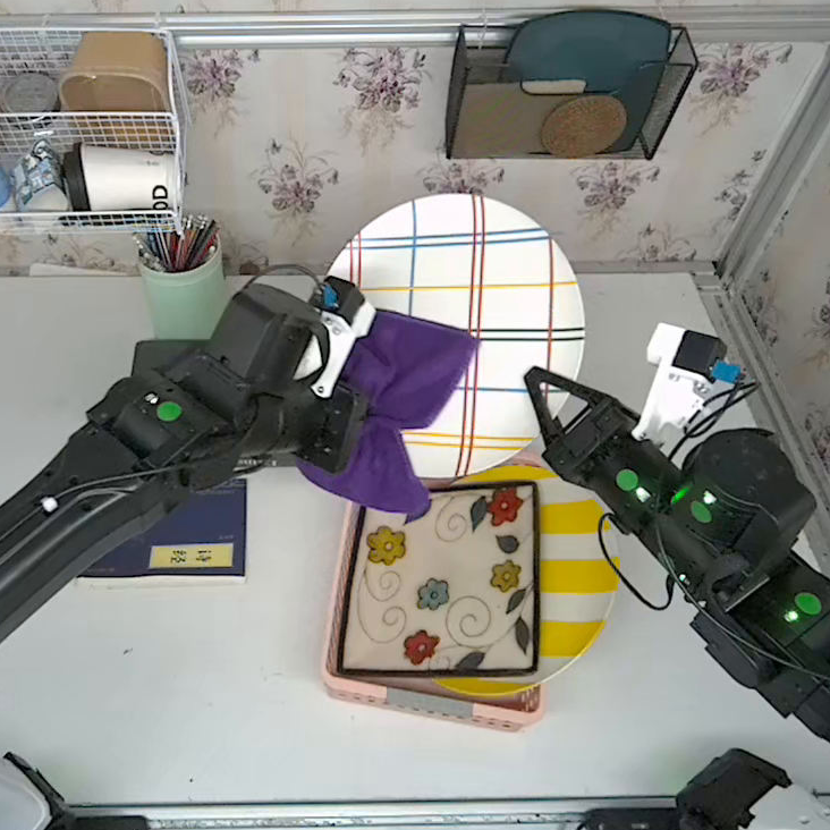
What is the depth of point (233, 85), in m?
1.062
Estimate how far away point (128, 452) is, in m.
0.501
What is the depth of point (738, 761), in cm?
68.5
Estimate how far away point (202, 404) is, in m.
0.553
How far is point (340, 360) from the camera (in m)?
0.660
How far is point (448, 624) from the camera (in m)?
0.844
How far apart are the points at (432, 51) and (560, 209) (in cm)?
32.0
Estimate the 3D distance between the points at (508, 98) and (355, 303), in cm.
42.8
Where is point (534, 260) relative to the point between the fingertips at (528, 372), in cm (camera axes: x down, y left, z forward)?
-9.4, -0.8, 1.3
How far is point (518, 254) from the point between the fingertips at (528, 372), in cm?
10.1
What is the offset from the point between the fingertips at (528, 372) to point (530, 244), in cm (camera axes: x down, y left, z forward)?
-10.8, -0.4, 1.3
